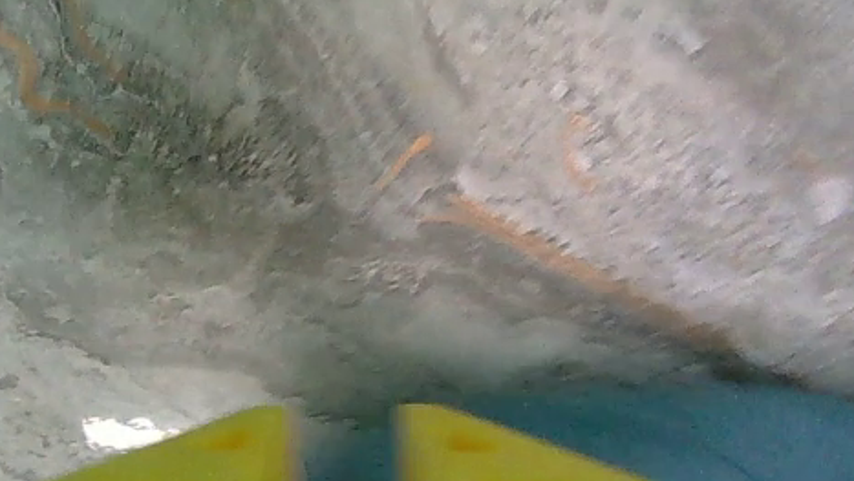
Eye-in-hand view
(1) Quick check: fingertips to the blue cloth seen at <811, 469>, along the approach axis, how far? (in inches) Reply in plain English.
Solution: The blue cloth seen at <811, 469> lies ahead of the gripper tips, along the gripper axis, by 1.3 in.
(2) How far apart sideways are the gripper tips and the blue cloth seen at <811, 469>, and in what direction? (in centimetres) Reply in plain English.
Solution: Relative to the jaws, the side-to-side position of the blue cloth seen at <811, 469> is 9.2 cm to the right.
